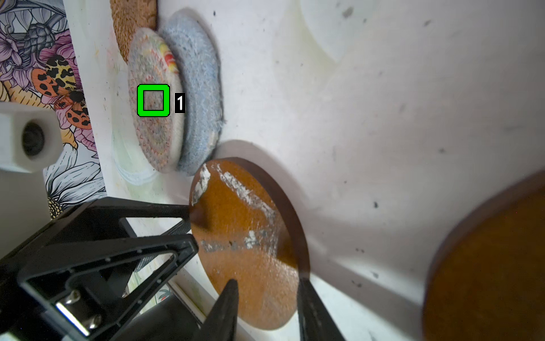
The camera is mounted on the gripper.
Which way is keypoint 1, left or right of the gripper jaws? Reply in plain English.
Keypoint 1 is positioned to the gripper's left.
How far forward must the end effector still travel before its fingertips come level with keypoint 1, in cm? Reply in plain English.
The fingertips would come level with keypoint 1 after a forward move of 10.7 centimetres.
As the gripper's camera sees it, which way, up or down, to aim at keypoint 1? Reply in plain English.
In the camera picture, the vertical way to aim at keypoint 1 is up.
